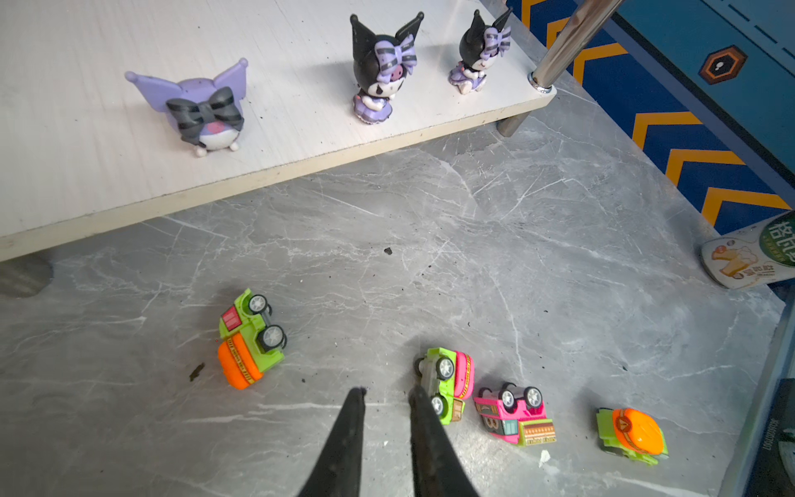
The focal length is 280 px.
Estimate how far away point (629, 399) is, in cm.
25.9
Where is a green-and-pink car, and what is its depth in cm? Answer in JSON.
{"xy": [447, 383], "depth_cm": 19.1}
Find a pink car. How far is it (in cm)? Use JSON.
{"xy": [514, 413], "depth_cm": 19.4}
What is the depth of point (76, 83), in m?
0.163
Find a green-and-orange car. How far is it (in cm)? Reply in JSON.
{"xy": [251, 340], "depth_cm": 17.1}
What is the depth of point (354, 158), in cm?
21.4
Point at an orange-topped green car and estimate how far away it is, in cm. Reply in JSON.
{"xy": [632, 434], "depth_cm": 20.7}
